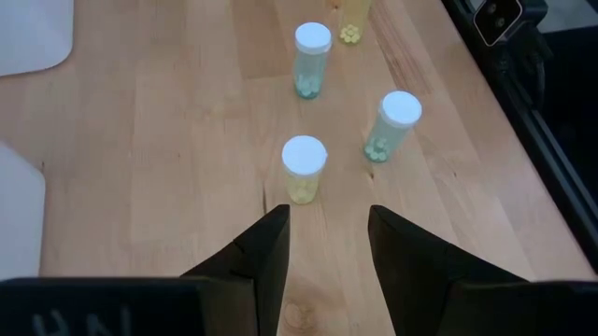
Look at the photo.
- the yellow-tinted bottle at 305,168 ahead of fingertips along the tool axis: 8 cm.
